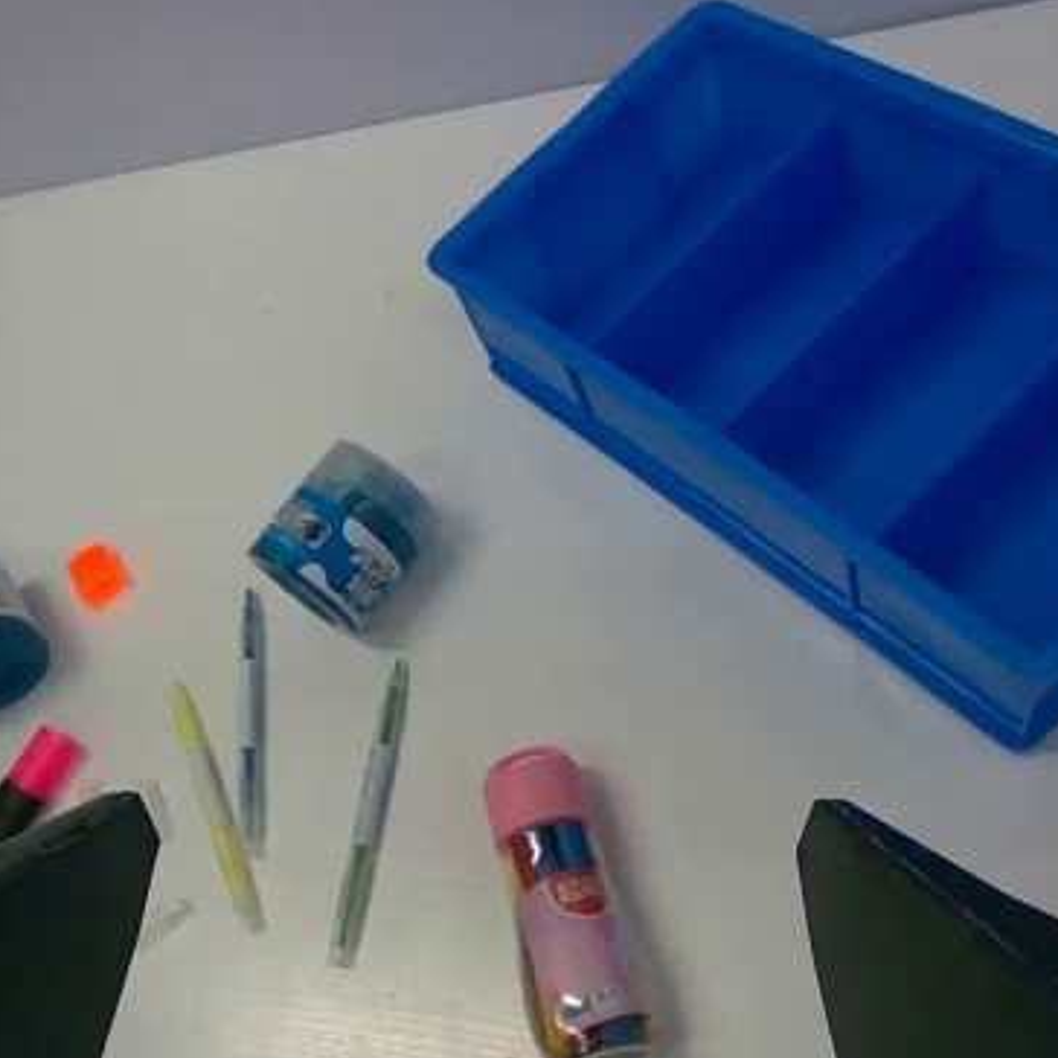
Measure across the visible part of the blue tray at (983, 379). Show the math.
Actual size ≈ 20.5 cm
Edges: (735, 541), (1034, 129)
Size in pixels = √((1034 − 735)² + (541 − 129)²) = 509 px
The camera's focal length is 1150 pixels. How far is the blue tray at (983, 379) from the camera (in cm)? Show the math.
Distance from the camera = focal length × actual size ÷ size in pixels = 1150 × 20.5 ÷ 509 = 46.3 cm
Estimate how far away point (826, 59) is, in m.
0.514
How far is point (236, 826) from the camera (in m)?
0.541
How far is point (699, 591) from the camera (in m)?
0.519
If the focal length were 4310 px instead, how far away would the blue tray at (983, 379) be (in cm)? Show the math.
Distance from the camera = focal length × actual size ÷ size in pixels = 4310 × 20.5 ÷ 509 = 173.6 cm
